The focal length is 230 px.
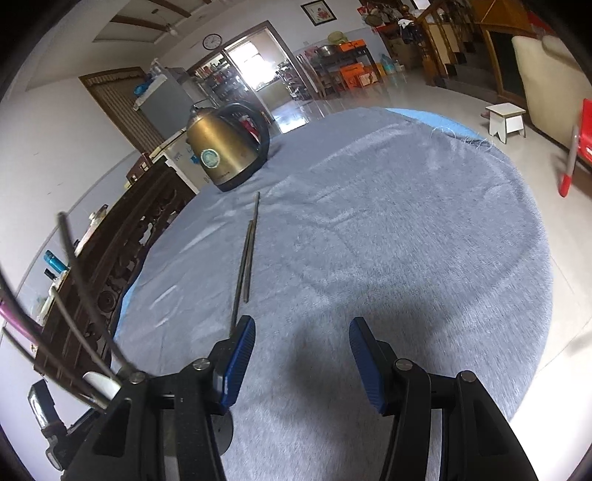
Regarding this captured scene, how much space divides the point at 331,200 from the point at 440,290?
0.613ft

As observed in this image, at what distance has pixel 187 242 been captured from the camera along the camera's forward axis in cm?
46.9

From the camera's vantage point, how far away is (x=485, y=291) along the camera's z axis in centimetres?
13.4

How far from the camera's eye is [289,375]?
0.587ft

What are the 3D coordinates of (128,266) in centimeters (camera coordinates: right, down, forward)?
(-53.0, 1.6, 55.6)

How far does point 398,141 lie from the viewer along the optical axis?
308mm

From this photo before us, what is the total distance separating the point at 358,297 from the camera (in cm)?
19.4

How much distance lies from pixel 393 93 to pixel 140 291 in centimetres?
323.1

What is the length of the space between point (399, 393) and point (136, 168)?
5.749 feet

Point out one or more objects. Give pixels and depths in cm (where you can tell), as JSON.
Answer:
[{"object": "white stool", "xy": [505, 118]}, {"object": "brass kettle", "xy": [222, 148], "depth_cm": 45.7}, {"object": "grey tablecloth", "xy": [388, 229], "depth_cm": 22.0}]

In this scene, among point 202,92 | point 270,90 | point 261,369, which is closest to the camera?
point 261,369

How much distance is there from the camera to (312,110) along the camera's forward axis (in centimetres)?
297.4

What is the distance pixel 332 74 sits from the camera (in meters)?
2.968

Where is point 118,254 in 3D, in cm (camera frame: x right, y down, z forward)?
(-55.1, -2.0, 52.7)

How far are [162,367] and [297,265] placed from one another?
253mm

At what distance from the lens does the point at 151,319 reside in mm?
359

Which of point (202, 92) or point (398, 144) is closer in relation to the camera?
point (398, 144)

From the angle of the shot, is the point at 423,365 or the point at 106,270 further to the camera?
the point at 106,270
